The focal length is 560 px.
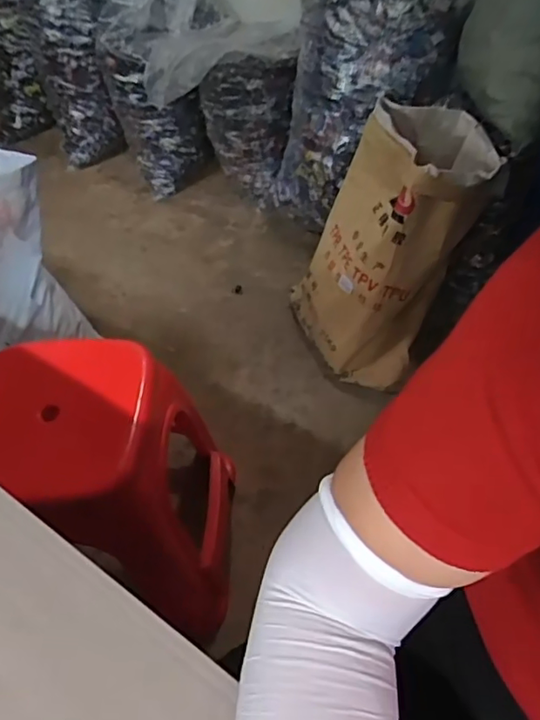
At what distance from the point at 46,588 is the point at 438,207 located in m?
0.94

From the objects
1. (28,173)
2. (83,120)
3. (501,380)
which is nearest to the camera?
(501,380)

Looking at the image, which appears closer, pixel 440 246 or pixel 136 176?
pixel 440 246

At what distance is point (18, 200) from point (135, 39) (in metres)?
0.96

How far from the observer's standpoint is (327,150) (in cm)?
141.9

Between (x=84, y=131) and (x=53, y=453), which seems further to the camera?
(x=84, y=131)

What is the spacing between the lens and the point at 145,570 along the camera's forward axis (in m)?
0.86

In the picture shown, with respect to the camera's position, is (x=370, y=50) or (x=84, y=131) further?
(x=84, y=131)

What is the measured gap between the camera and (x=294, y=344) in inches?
60.20

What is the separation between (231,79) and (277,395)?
2.944ft

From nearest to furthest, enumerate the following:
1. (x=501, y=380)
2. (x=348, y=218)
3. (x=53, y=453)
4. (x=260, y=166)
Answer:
(x=501, y=380)
(x=53, y=453)
(x=348, y=218)
(x=260, y=166)

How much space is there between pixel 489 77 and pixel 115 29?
113.7 centimetres

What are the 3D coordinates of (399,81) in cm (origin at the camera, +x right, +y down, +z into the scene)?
(30.0, -64.6, 129.9)

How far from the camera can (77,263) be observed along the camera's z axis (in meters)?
1.71

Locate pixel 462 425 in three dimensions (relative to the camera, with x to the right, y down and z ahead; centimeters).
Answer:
(8.3, 2.8, 24.1)

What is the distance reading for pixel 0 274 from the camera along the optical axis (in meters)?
1.01

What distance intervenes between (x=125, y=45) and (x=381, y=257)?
1155 mm

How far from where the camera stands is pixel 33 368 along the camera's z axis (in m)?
0.86

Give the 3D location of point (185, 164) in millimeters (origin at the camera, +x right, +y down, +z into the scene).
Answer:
(-277, -644, 1843)

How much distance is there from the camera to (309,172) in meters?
1.48

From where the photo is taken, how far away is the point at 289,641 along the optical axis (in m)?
0.30

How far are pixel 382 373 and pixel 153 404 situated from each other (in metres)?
0.65

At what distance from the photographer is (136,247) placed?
181.3 centimetres
